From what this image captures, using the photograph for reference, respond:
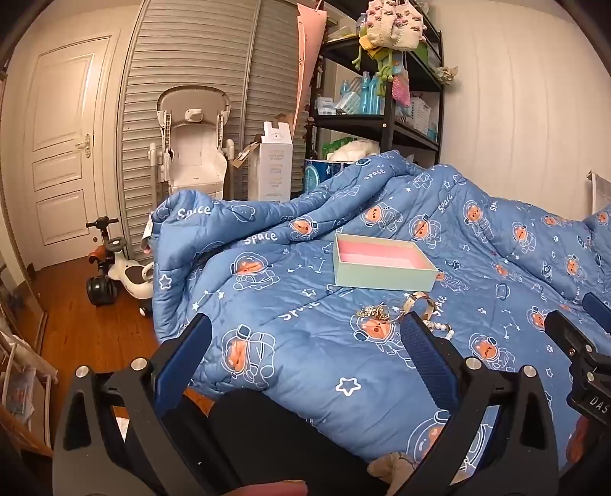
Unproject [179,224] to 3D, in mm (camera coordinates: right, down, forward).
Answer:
(-238, -42, 401)

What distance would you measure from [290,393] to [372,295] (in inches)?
9.07

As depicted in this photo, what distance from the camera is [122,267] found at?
1.087 metres

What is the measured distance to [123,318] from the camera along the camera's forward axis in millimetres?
938

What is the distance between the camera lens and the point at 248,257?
428mm

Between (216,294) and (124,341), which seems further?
(124,341)

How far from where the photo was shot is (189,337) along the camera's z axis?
8.4 cm

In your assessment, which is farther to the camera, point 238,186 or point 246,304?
point 238,186

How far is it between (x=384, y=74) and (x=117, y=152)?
1462 mm

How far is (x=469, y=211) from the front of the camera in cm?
56.4

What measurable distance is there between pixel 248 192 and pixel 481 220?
2.801ft

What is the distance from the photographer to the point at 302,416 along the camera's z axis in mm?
214

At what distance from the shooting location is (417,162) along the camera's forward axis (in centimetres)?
147.3

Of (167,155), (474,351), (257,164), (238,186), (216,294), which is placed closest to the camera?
(474,351)

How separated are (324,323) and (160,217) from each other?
1.318 feet

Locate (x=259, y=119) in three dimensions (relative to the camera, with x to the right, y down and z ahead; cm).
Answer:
(-33.9, -95.7, 156.0)

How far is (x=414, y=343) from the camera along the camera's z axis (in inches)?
3.51
